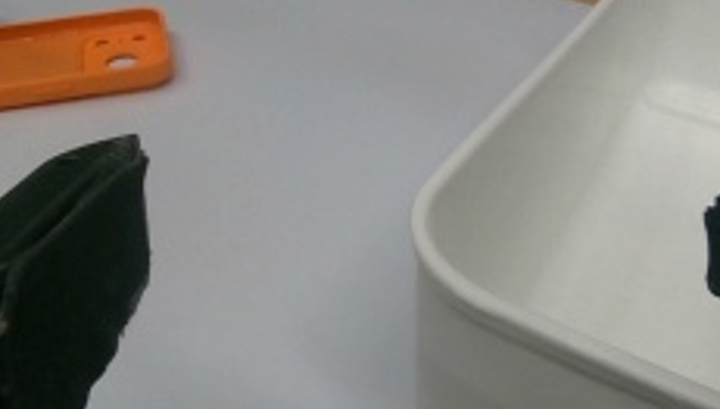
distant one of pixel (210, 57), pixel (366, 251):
Pixel (210, 57)
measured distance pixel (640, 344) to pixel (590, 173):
7.9 cm
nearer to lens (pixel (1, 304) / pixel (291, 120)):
Pixel (1, 304)
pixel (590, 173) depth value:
27.1 cm
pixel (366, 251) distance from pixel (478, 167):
11.8 cm
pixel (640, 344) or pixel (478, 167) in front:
Pixel (478, 167)
